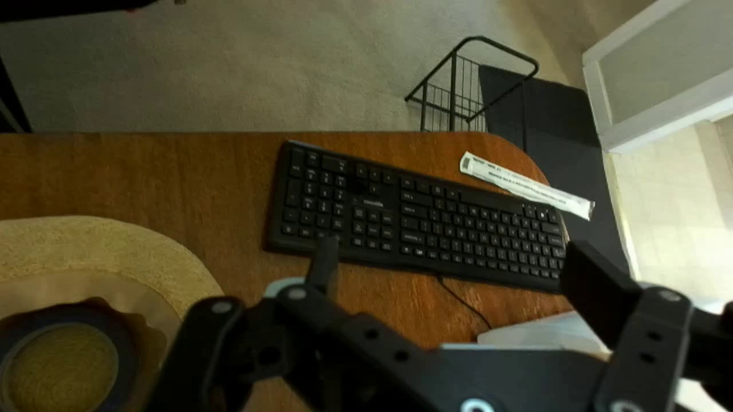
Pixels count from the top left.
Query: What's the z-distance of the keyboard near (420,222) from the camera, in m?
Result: 0.54 meters.
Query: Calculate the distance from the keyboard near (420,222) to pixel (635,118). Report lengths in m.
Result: 1.84 meters.
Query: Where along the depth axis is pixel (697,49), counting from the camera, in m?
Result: 1.71 meters.
